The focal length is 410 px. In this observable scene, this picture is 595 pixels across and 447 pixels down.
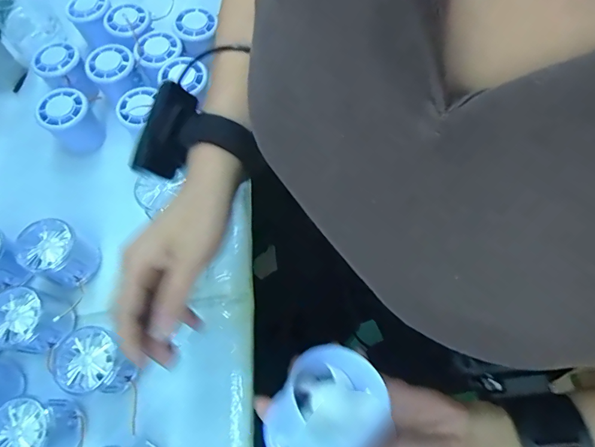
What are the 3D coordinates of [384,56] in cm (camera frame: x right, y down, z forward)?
(3.0, -5.9, 14.4)

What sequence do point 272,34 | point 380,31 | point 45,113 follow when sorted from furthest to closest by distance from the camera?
1. point 45,113
2. point 272,34
3. point 380,31

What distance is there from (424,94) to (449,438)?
0.183 meters

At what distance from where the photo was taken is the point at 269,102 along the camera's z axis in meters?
0.187

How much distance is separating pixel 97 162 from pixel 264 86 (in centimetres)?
38.2

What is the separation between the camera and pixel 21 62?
0.535 meters

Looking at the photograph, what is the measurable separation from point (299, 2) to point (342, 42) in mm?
25

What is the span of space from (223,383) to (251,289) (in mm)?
95

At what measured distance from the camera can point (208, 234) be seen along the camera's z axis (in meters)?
0.248

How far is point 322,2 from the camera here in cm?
15.3

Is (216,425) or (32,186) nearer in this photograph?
(216,425)

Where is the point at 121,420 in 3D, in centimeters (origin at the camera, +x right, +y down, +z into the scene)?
(-16.1, 18.0, 37.0)

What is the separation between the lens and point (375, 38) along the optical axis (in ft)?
0.473

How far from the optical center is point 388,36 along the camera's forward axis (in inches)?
5.52

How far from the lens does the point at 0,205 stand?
0.455 meters

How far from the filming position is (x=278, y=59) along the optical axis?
0.576 ft

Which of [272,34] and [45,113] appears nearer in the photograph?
[272,34]

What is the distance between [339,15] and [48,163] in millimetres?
462

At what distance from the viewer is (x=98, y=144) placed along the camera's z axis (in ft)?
1.639

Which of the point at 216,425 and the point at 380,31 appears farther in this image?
the point at 216,425

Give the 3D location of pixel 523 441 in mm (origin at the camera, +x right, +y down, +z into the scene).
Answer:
(118, 114, 214)

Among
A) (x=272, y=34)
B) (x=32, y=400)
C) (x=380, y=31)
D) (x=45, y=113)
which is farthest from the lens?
(x=45, y=113)

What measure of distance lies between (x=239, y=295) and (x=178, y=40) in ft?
1.030
